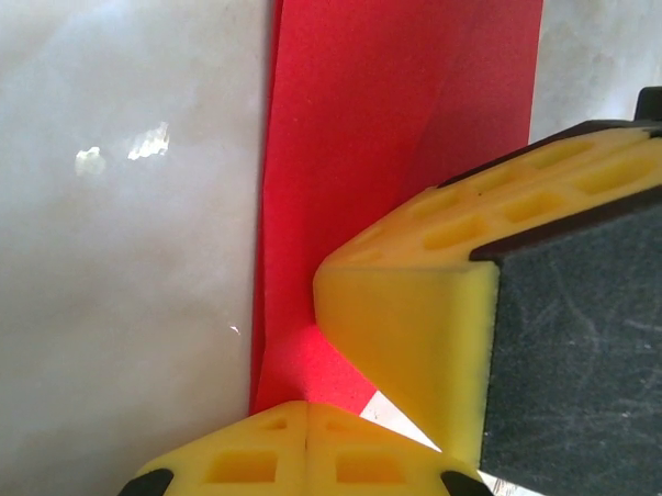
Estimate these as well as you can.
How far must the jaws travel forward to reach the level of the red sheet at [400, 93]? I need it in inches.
1.4 inches.

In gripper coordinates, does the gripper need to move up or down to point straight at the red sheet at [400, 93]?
Up.

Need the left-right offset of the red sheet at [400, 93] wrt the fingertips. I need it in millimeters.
Right: 20 millimeters.

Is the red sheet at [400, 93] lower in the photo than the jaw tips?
No.

